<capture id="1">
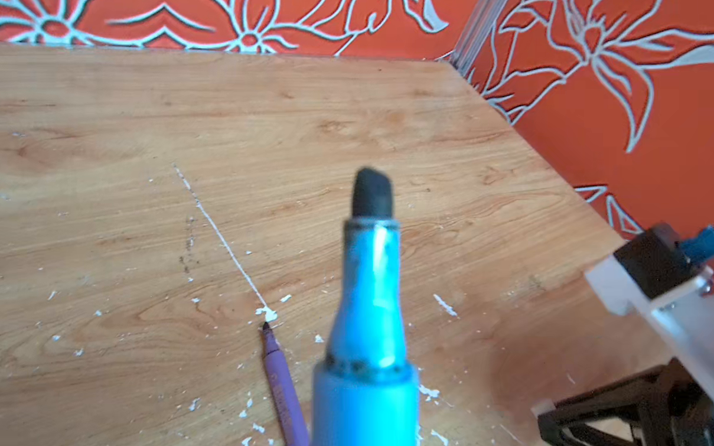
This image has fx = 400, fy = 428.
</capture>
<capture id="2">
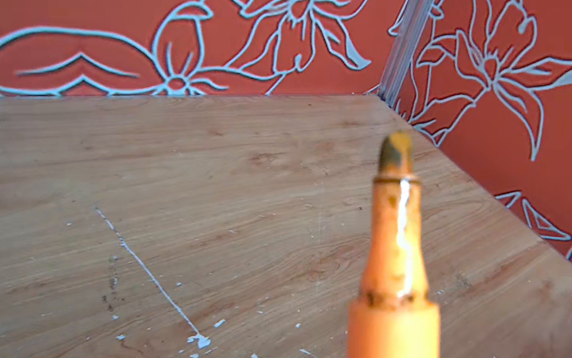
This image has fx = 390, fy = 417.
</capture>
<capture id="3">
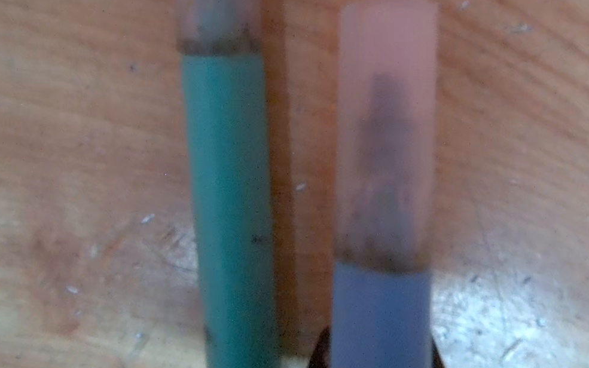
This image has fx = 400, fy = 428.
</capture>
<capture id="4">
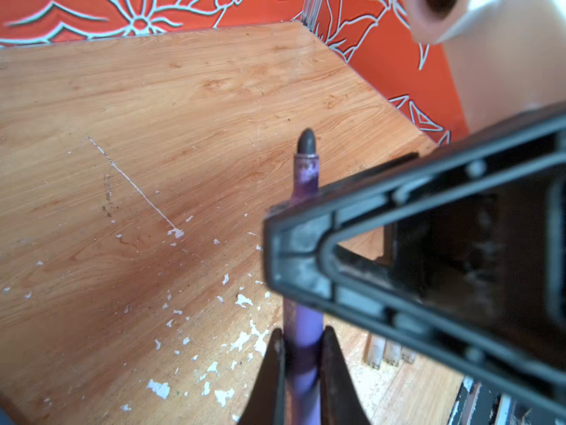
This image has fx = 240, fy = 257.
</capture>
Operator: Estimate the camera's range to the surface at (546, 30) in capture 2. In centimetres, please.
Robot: It's about 62.1cm away.
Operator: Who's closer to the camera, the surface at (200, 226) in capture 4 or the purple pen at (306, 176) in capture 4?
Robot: The purple pen at (306, 176) in capture 4 is the nearer one.
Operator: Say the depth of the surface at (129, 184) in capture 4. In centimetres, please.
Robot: Looks like 30.4cm.
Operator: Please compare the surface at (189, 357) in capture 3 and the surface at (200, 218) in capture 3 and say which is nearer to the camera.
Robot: The surface at (200, 218) in capture 3 sits closer.
